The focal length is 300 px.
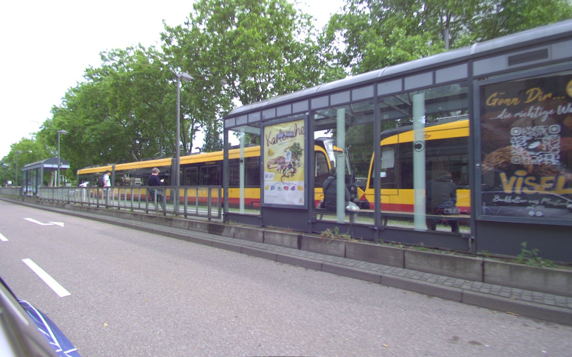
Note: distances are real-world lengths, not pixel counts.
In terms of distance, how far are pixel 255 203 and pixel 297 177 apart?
916 centimetres

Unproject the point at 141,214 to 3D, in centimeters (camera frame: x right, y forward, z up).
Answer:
(-517, 1099, -134)

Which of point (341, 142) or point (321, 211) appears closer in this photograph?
point (341, 142)

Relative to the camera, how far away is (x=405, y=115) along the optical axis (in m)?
6.51

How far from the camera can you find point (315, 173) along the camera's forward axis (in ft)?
19.5

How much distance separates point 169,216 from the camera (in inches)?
370

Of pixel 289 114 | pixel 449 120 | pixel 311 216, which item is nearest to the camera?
pixel 311 216

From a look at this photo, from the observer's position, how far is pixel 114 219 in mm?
11931

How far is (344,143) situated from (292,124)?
131cm

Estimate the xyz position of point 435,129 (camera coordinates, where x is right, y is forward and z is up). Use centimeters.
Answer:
(501, 966, 150)

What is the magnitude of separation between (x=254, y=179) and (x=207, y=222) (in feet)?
28.7

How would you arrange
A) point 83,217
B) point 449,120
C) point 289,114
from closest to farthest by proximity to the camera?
1. point 289,114
2. point 449,120
3. point 83,217

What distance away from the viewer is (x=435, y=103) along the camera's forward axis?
6.09 m

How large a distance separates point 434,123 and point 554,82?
7167 mm

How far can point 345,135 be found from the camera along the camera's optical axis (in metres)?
5.47

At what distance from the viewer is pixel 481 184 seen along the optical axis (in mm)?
3987

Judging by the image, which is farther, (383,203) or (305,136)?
(305,136)

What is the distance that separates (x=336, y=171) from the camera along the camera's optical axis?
18.4ft

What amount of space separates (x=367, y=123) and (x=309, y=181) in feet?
7.26

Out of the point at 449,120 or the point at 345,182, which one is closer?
the point at 345,182

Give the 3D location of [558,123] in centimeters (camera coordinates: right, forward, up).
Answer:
(333, 358, 64)

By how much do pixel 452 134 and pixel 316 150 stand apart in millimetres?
5693

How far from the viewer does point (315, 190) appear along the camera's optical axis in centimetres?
589
